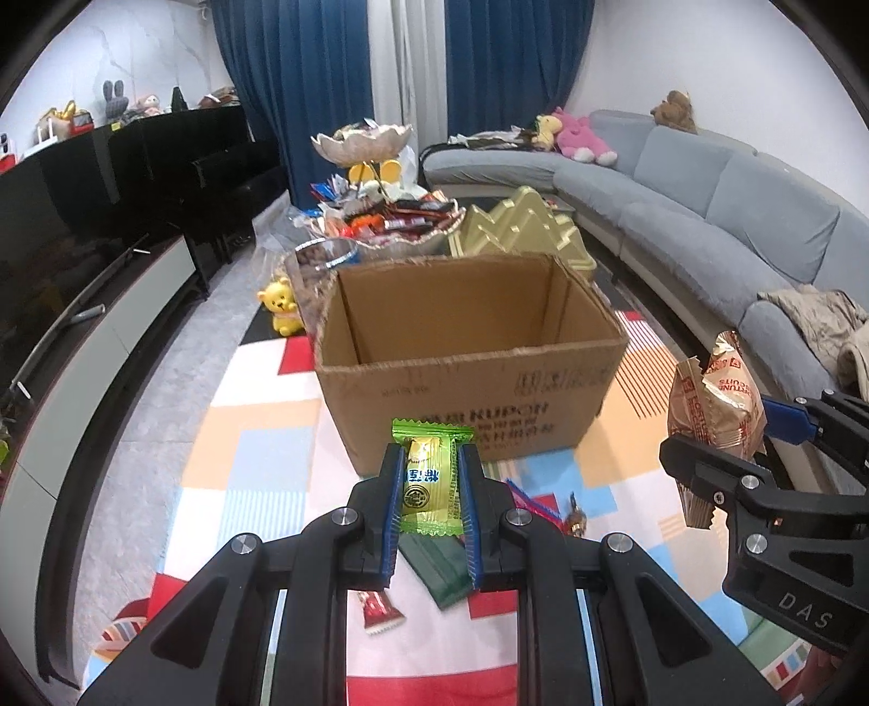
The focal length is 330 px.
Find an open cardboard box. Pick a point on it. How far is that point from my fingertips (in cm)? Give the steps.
Where the fingertips would meet: pixel (430, 456), depth ≈ 13.1 cm
Open cardboard box: pixel (473, 380), depth ≈ 22.7 cm
Ahead = object depth − fingertip depth = 22.7 − 13.1 = 9.6 cm
Right of the fingertips ≈ 2.9 cm
Down from the fingertips ≈ -2.7 cm
Total distance = √(ahead² + right² + down²) = √(9.6² + 2.9² + (-2.7)²) = 10.4 cm
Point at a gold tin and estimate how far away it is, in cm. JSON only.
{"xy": [522, 228], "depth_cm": 40.1}
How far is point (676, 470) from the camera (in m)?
0.10
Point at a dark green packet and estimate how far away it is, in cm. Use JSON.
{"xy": [443, 571], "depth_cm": 23.9}
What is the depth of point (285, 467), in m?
0.33
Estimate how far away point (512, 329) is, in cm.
38.7
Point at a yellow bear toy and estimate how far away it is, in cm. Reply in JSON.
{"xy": [283, 310], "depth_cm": 47.3}
